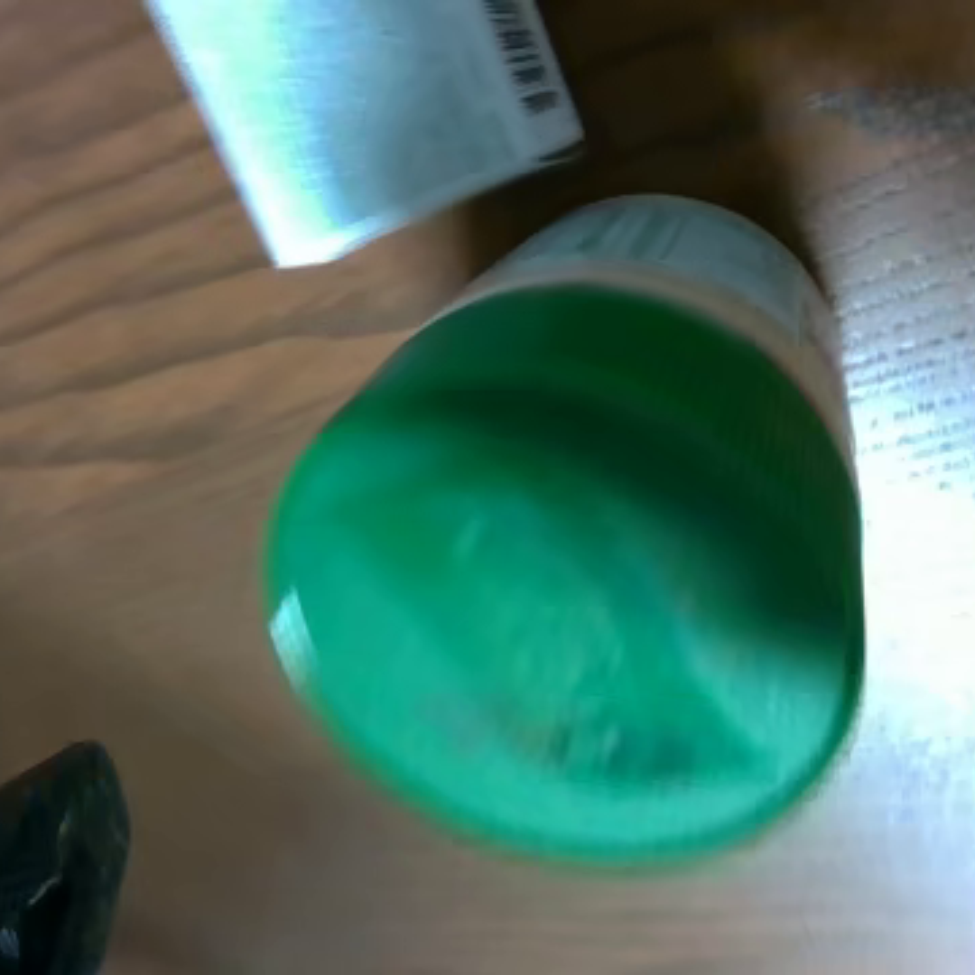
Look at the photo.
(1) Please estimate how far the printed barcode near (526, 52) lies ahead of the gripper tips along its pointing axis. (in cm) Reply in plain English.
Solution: Moving straight along its axis, the tool tip reaches the level of the printed barcode near (526, 52) after 7.1cm.
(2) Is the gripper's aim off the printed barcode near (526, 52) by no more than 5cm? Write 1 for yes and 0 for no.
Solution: 0
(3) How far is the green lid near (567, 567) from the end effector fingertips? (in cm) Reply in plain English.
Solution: The Euclidean distance from the gripper fingertips to the green lid near (567, 567) is 2.8cm.
